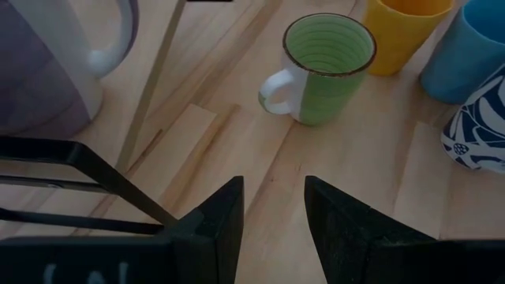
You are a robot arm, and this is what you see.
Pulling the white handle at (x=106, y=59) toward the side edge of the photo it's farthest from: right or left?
Right

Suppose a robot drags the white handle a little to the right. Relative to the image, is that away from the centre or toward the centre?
Toward the centre

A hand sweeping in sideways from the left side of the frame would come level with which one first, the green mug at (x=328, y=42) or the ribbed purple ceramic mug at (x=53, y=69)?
The ribbed purple ceramic mug

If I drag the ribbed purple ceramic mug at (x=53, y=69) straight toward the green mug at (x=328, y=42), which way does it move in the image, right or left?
Right

